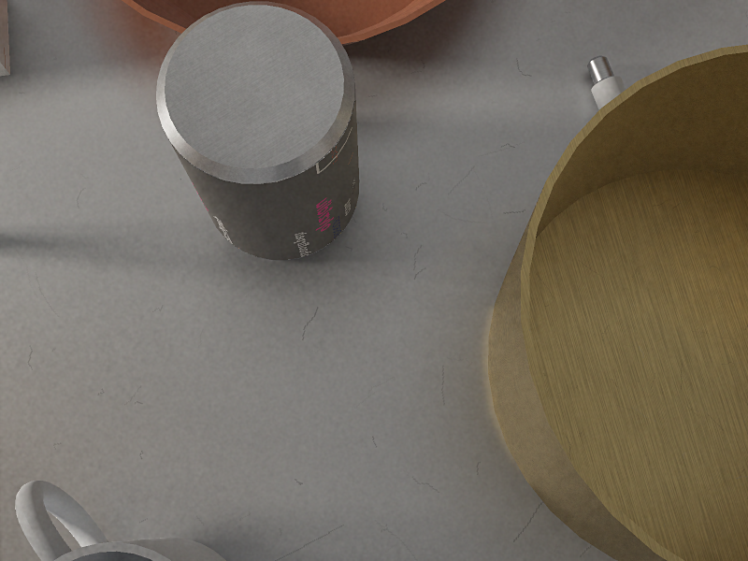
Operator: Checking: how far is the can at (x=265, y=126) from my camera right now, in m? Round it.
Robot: Approximately 0.33 metres.
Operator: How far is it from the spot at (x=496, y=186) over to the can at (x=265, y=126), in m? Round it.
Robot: 0.15 metres
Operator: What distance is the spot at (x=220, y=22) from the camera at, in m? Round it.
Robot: Around 0.34 metres.
